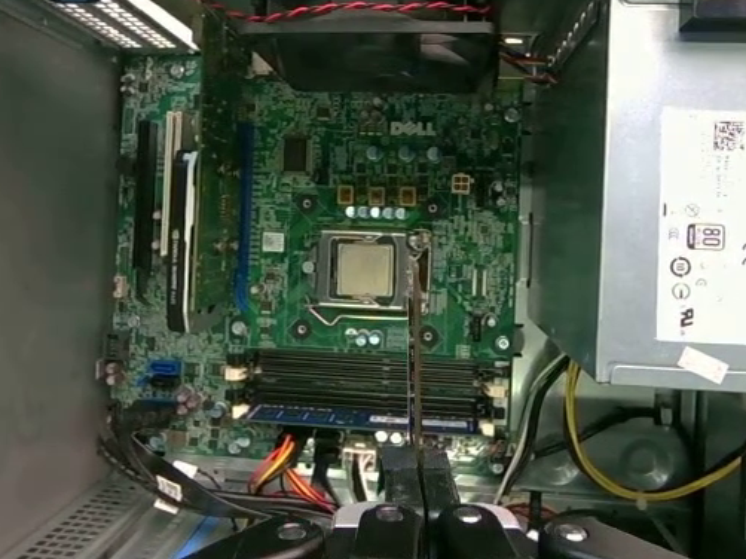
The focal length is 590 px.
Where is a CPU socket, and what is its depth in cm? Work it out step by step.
Position in the image: (360, 263)
Edges: (317, 269), (406, 272)
Apparent span = sqrt((406 - 317)^2 + (272 - 269)^2) = 89 px
Physical span ≈ 5.2 cm
Depth = focal length * physical span / apparent span = 590 * 5.2 / 89 = 34.5 cm
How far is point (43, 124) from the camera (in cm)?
29.9
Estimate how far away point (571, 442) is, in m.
0.313
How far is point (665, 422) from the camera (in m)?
0.340
